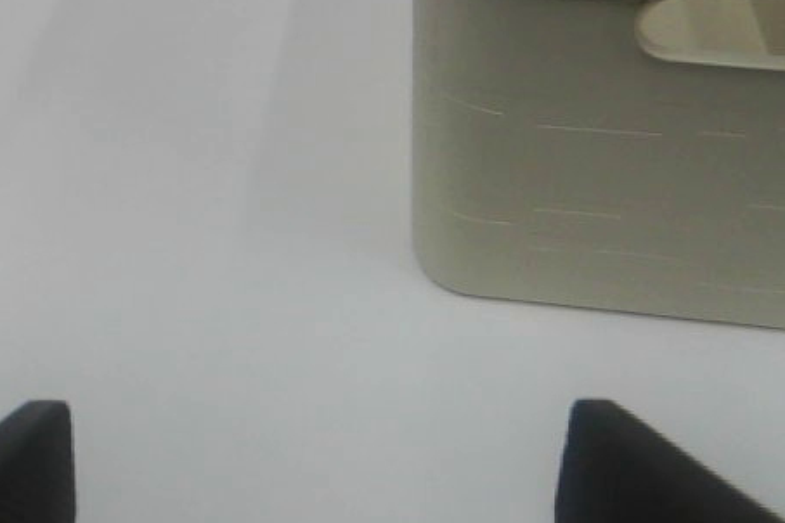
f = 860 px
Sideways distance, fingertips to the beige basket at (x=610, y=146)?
114 millimetres to the right, roughly.
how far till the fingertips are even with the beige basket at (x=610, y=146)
Approximately 211 millimetres.
